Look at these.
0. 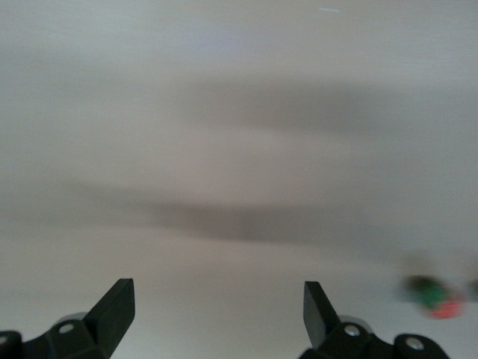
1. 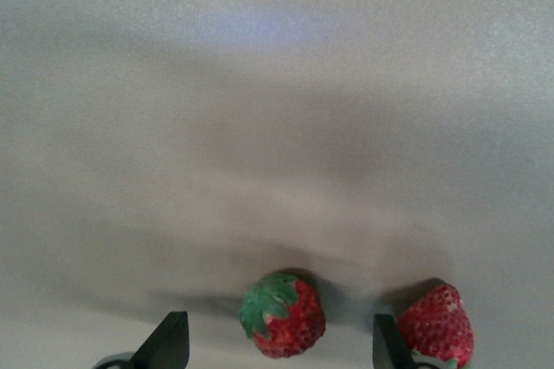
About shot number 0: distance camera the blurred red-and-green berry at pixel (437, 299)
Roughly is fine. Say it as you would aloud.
twenty-six centimetres
